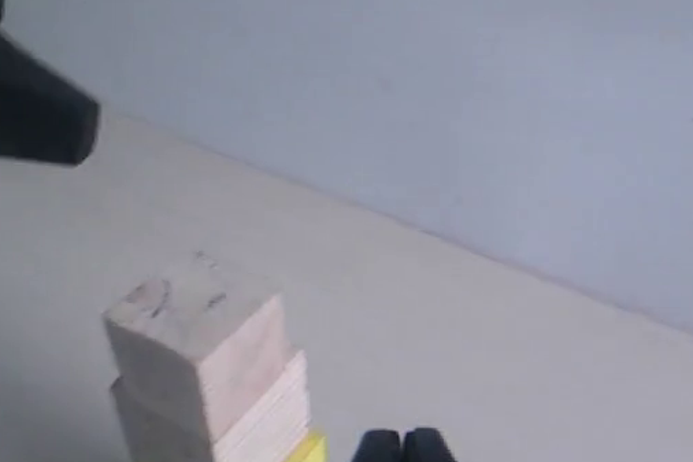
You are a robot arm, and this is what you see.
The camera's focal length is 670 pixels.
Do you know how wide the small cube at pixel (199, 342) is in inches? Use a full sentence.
The width of the small cube at pixel (199, 342) is 2.2 inches.
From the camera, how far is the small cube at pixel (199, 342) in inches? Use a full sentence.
The small cube at pixel (199, 342) is at a depth of 8.1 inches.
